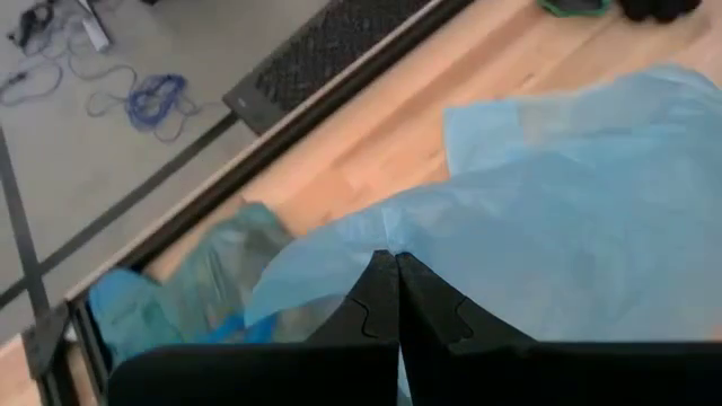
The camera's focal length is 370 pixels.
Prompt: Looking at this photo, what's the depth of the spot at pixel 202,284? Roughly is fine.
Response: 30cm.

Prompt: Compute the depth of the spot at pixel 150,160 in camera coordinates. Roughly is fine.
Response: 161cm.

Prompt: Is the spot at pixel 345,191 more than 60cm from where the picture was taken? (Y/N)
Response: N.

